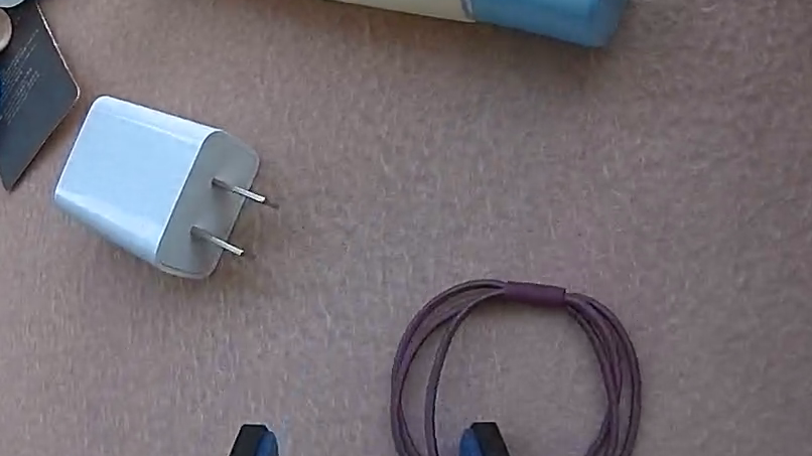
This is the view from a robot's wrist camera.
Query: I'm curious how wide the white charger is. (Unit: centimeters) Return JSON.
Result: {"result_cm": 3.4}
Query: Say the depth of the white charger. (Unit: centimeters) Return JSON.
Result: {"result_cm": 13.8}
